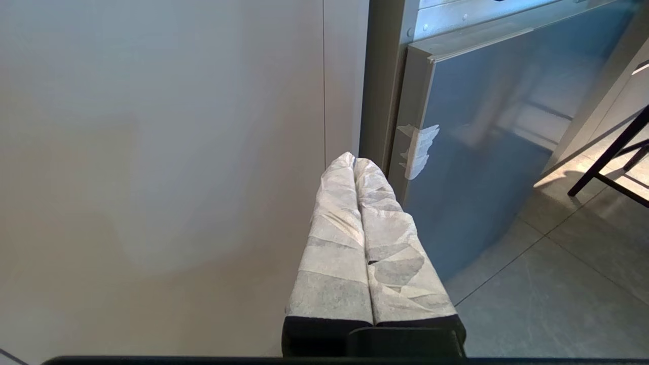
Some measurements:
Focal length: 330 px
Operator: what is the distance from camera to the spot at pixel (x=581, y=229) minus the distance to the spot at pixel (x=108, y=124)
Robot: roughly 92.1 cm
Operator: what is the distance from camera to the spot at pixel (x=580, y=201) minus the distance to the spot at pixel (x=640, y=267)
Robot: roughly 22.8 cm
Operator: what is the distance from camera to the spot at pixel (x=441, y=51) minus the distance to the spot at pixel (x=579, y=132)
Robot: roughly -86.0 cm
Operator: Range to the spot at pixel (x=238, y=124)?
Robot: roughly 37.1 cm
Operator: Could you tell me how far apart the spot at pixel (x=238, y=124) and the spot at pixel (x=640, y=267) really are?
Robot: roughly 141.1 cm
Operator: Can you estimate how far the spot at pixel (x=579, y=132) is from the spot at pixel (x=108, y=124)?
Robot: roughly 154.4 cm
